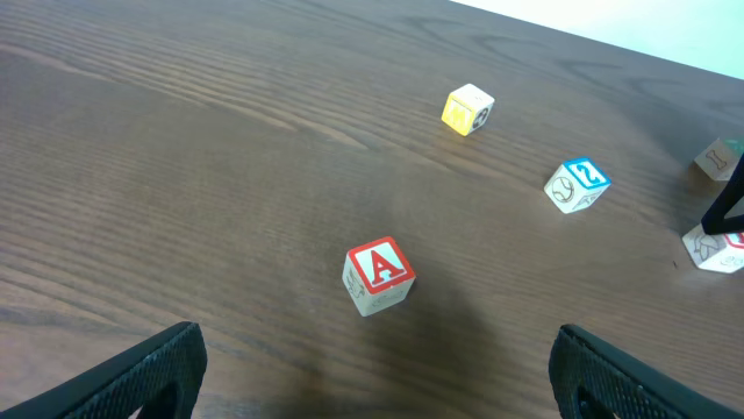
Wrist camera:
**Question:** Looking at this photo, what's the depth of the block seen at (378, 277)? Roughly is fine.
**Answer:** Approx. 205 millimetres

**Question:** Do you know how wide the block seen at (378, 277) is? Roughly is fine.
**Answer:** Approx. 38 millimetres

